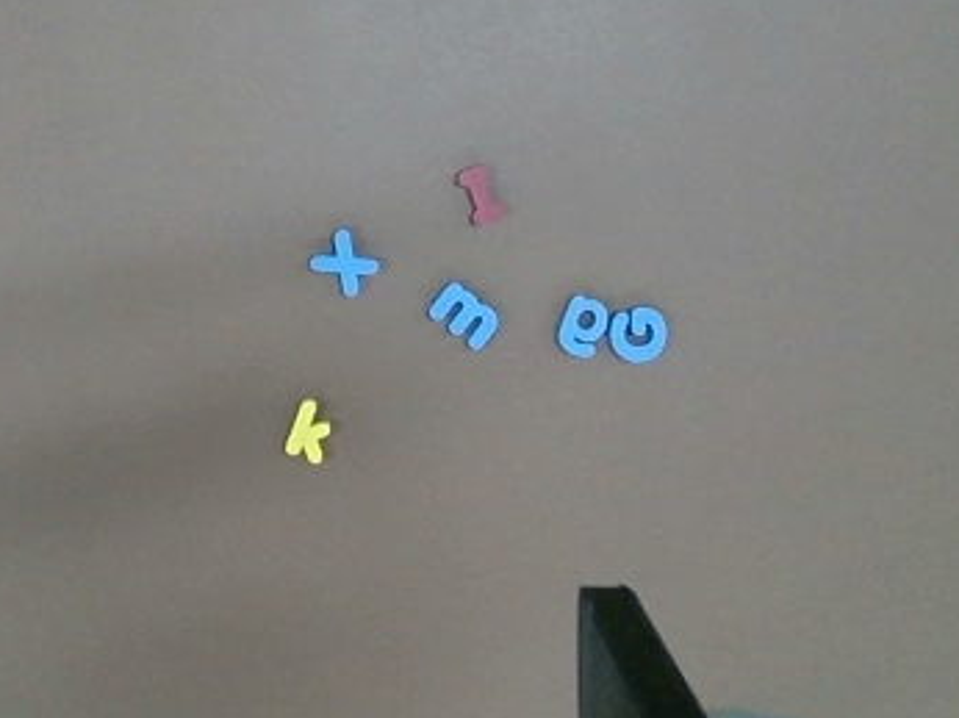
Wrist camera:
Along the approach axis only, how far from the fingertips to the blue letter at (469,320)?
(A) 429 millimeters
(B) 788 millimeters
A
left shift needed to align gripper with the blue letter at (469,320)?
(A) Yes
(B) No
B
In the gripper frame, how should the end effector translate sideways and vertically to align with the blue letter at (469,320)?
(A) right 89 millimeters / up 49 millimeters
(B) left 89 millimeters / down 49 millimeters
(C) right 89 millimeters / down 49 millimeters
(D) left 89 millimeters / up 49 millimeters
C
